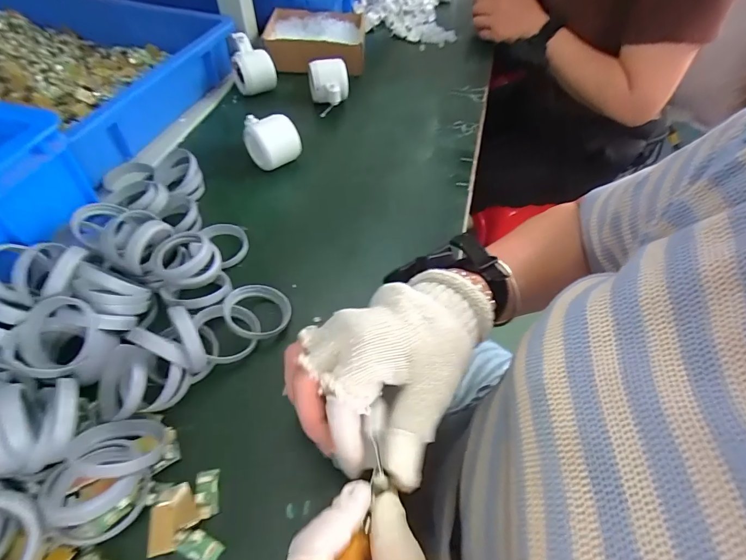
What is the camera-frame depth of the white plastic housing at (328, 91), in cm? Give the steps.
Edge pixels: (324, 59), (324, 117)
Actual span parallel to the image plane ≈ 8.9 cm
Span in pixels = 117 - 59 = 58 px
Focal length ≈ 390 px
Distance from the camera = focal length · actual span / span in pixels = 390 · 8.9 / 58 = 59.8 cm
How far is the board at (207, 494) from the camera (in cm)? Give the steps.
Edge pixels: (207, 470), (206, 519)
Actual span parallel to the image plane ≈ 3.6 cm
Span in pixels = √((207 - 206)² + (519 - 470)²) = 49 px
Distance from the camera = focal length · actual span / span in pixels = 390 · 3.6 / 49 = 28.7 cm
